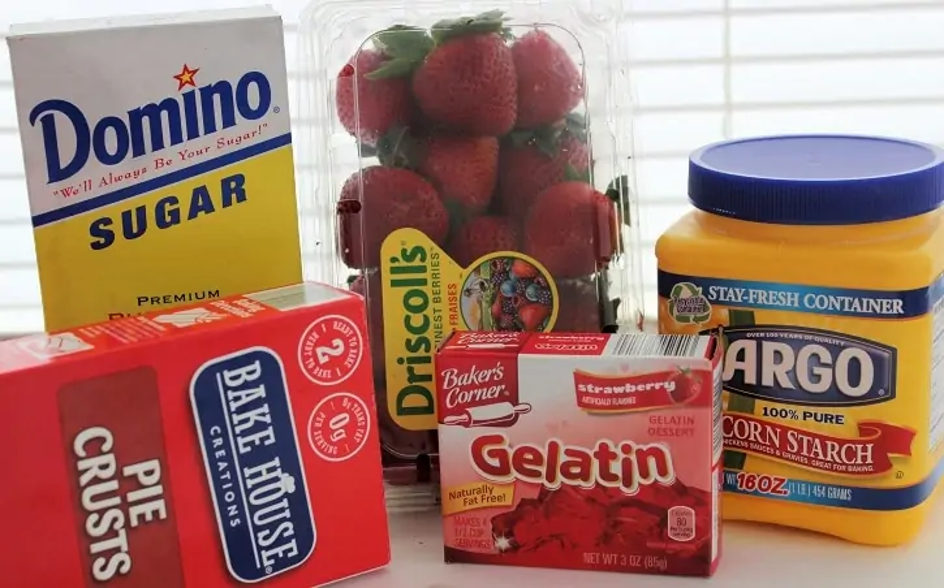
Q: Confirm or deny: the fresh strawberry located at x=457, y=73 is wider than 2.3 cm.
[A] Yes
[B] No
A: [A]
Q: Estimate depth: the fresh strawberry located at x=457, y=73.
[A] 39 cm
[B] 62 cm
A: [B]
